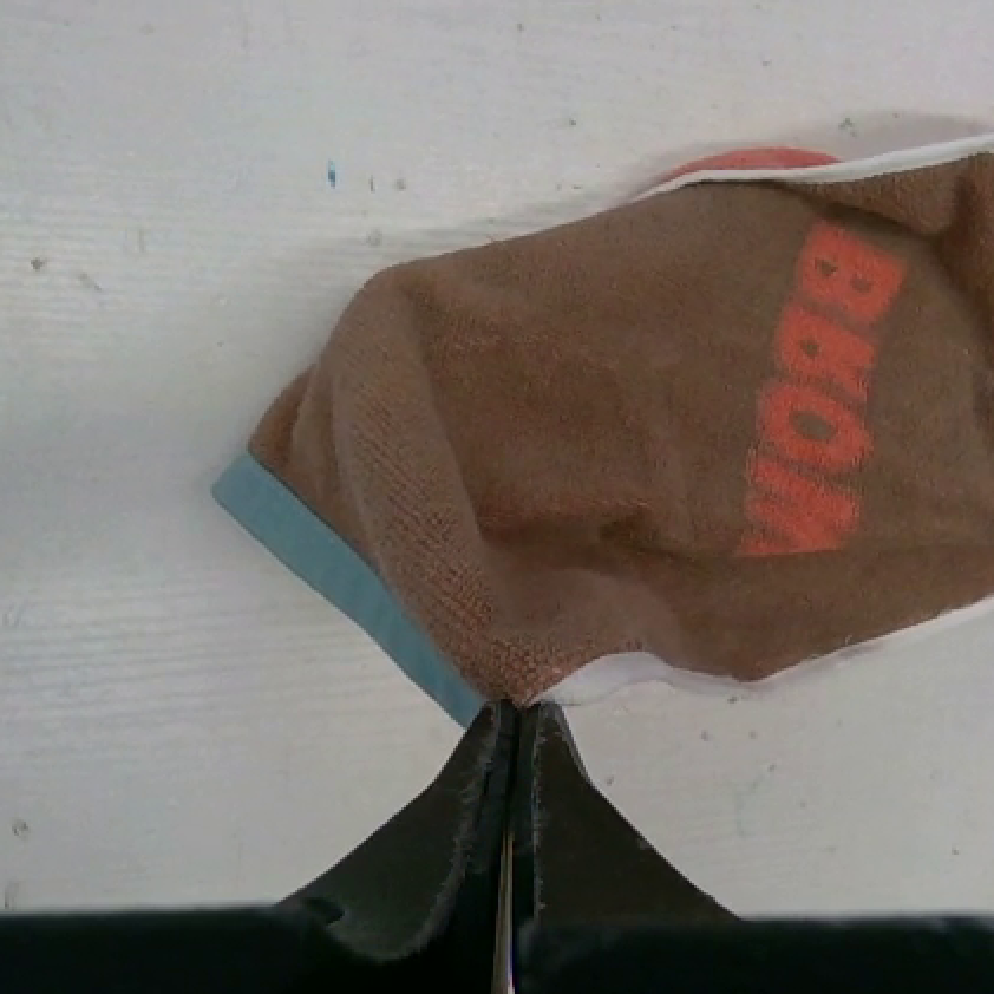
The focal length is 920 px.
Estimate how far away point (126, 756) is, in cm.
26.0
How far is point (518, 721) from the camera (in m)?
0.133
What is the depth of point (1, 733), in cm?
25.0
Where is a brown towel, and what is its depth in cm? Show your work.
Location: (775, 412)
Opposite edges: (731, 156), (882, 633)
Span in pixels = sqrt((882 - 731)^2 + (633 - 156)^2) = 500 px
Actual span: about 15.9 cm
Depth = focal length * actual span / span in pixels = 920 * 15.9 / 500 = 29.3 cm
